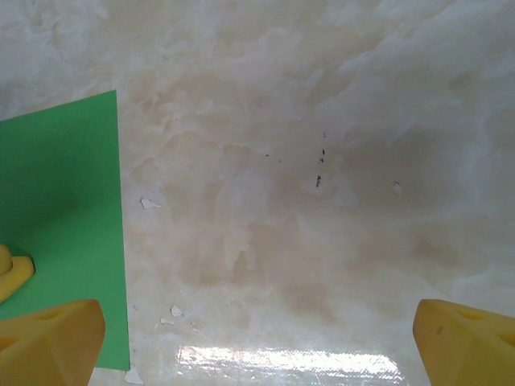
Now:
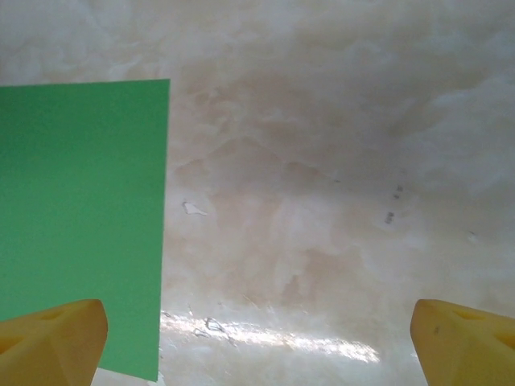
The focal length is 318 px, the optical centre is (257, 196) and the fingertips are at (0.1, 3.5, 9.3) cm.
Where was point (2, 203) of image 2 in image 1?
out of view
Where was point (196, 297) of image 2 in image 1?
[159, 286]
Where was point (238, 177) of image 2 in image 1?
[183, 168]
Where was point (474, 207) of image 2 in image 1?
[393, 157]
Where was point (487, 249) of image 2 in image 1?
[412, 197]
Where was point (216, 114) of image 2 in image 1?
[160, 116]
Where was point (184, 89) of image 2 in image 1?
[133, 99]
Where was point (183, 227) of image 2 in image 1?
[142, 221]
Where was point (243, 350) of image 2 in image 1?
[205, 332]
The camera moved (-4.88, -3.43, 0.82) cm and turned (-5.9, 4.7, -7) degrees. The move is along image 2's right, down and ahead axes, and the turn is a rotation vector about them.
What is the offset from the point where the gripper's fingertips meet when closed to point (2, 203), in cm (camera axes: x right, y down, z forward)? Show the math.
In image 1: out of view, so can't triangulate
Depth by eye ~ 23.6 cm
Right of the camera ~ -19.2 cm
Down from the camera ~ 0.5 cm
Offset = (right, down, depth) - fingertips = (-19.2, 0.5, 23.6) - (0.1, 3.5, 9.3) = (-19.3, -3.0, 14.3) cm
Between the fingers? no
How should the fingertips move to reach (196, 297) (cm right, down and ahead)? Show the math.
In image 1: (159, 286)
Lens distortion: small
With the camera's turn undone = (159, 286) rotated by (5.9, -4.7, 7) degrees = (124, 240)
Disparity in x = 124 - 196 = -72 px
Pixels from centre = 124 - 257 = -133 px
Depth = (focal length * move right - pixels from centre * move ahead) / disparity = (318 * (-4.88) - (-133) * 0.82) / (-72) = (-1551.84 - (-109.06)) / (-72) = -1442.78 / (-72) = 20.0 cm
Right of the camera = (x - centre x) * depth / focal length = (196 - 257) * 20.0 / 318 = -3.8 cm
Down from the camera = (y - centre y) * depth / focal length = (297 - 196) * 20.0 / 318 = 6.4 cm
Offset = (right, down, depth) - fingertips = (-3.8, 6.4, 20.0) - (0.1, 3.5, 9.3) = (-3.9, 2.9, 10.7) cm
Between the fingers? no
